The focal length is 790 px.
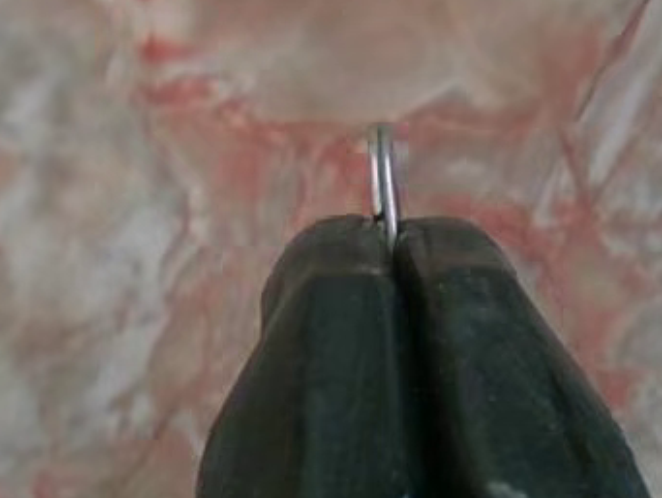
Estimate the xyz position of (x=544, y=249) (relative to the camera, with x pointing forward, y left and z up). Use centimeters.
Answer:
(44.4, -12.1, 0.1)

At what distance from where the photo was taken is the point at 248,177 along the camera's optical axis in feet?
1.065

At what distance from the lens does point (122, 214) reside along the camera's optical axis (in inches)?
12.12

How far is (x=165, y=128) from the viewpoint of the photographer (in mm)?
295

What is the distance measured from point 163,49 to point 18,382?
15.6cm

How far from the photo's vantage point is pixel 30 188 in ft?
0.934

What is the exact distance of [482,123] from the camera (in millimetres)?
368

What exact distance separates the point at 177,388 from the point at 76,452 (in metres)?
0.054

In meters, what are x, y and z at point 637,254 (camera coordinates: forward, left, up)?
(0.488, -0.193, -0.003)

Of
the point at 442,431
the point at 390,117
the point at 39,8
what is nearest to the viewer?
the point at 442,431

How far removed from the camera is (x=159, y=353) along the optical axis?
0.356 m

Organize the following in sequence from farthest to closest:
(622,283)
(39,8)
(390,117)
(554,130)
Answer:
(622,283) → (554,130) → (390,117) → (39,8)

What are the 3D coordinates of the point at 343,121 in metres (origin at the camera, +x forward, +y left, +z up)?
(0.330, -0.005, 0.055)

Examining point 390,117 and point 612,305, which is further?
point 612,305

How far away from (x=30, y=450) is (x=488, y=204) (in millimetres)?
248

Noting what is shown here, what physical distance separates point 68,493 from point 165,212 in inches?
6.26

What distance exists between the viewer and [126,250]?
1.042 ft

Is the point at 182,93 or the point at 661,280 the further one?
the point at 661,280

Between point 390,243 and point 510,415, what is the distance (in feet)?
0.105

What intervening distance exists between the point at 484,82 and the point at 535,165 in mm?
67

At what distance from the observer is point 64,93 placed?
10.65 inches

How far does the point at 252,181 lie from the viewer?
327 mm

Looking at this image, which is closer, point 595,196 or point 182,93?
point 182,93
